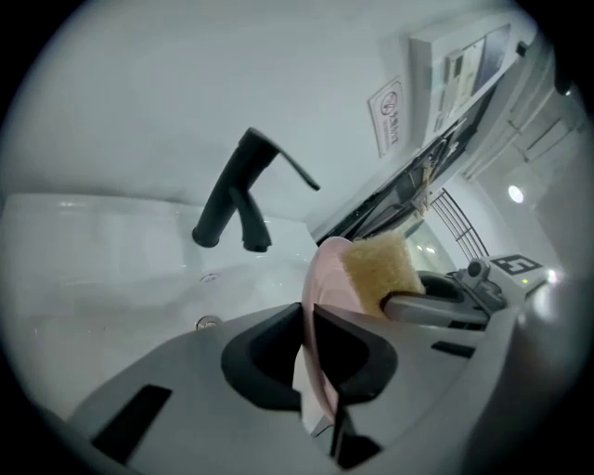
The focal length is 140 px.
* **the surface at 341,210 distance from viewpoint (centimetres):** 60.4
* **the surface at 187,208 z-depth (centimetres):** 20.9
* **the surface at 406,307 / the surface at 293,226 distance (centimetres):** 38.9
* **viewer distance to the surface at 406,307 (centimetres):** 8.7
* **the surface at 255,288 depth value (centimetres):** 29.3
